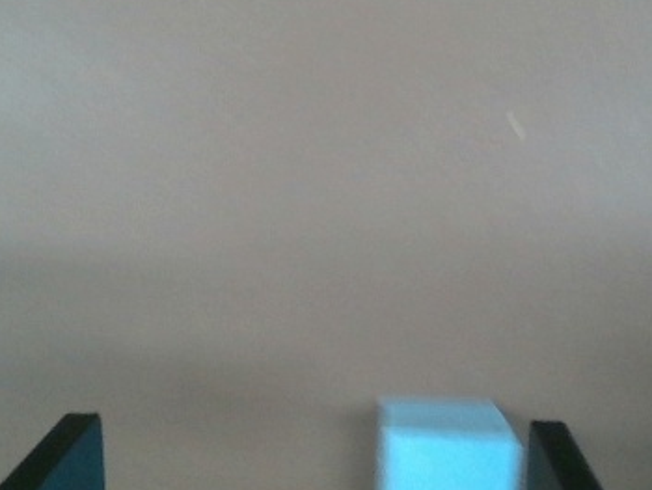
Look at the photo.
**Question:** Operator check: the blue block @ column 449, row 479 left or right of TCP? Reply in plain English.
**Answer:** Relative to the gripper, the blue block @ column 449, row 479 is on the right.

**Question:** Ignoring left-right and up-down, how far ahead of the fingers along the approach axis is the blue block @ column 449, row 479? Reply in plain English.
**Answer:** The along-axis distance from the fingertips to the blue block @ column 449, row 479 works out to 16.1 cm.

